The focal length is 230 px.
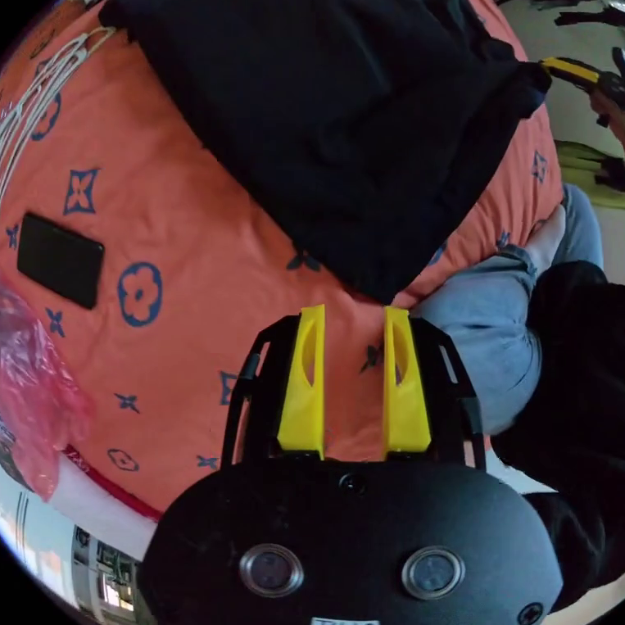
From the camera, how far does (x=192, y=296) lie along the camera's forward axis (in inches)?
9.30

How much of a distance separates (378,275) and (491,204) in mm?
248

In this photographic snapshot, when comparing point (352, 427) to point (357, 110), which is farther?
point (352, 427)

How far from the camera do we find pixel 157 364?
25.3 cm

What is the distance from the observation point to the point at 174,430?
11.32 inches

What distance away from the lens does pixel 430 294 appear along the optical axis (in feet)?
0.968

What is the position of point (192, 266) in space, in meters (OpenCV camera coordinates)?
(-0.129, -0.047, 0.227)

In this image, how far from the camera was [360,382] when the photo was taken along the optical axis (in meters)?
0.304

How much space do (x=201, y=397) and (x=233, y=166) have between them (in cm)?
27.1

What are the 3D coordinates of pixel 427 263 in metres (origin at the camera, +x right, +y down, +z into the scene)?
(0.147, -0.064, 0.266)

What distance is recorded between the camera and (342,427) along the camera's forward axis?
329mm

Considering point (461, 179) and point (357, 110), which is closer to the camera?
point (357, 110)

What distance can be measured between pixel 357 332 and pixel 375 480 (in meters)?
0.238

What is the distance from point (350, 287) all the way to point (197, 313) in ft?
0.582

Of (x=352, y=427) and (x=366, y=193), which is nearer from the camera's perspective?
(x=366, y=193)

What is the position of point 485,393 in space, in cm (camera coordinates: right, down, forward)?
(17.5, 8.6, 18.3)

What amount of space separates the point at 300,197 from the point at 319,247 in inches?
2.22

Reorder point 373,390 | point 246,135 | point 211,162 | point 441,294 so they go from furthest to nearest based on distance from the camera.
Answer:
point 373,390, point 441,294, point 211,162, point 246,135

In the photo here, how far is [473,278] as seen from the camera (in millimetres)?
261

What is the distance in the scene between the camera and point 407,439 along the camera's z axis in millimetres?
60

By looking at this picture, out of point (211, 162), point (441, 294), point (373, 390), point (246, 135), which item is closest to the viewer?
point (246, 135)

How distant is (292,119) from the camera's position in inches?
5.90

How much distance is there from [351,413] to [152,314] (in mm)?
297
